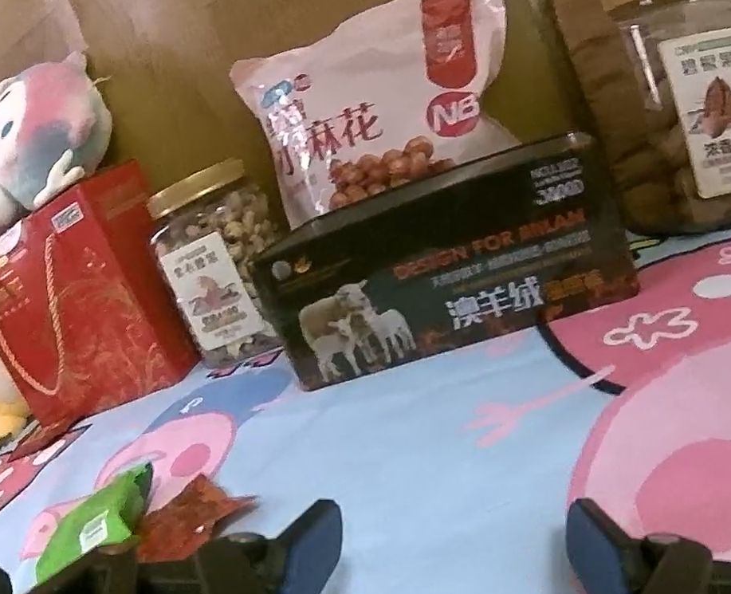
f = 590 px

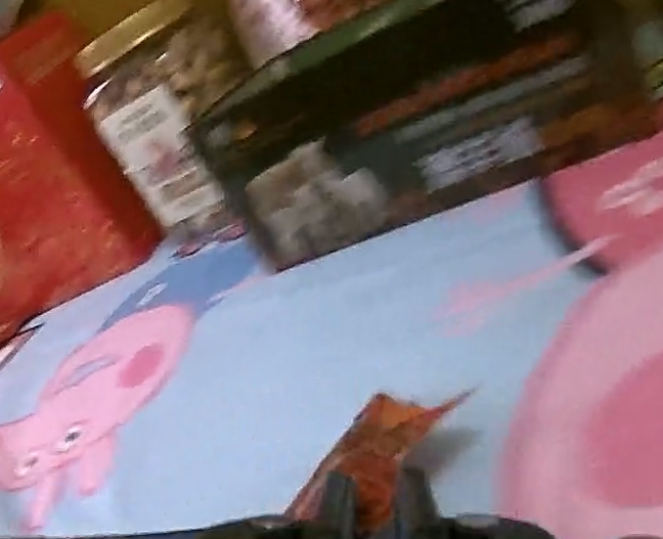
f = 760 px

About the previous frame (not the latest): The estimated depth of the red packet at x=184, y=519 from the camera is 24.1 cm.
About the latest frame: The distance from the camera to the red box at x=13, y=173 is 51.1 cm.
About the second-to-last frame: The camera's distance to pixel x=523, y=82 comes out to 44.9 cm.
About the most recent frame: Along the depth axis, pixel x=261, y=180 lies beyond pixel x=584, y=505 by 18.6 cm.
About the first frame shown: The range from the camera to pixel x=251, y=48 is 49.4 cm.
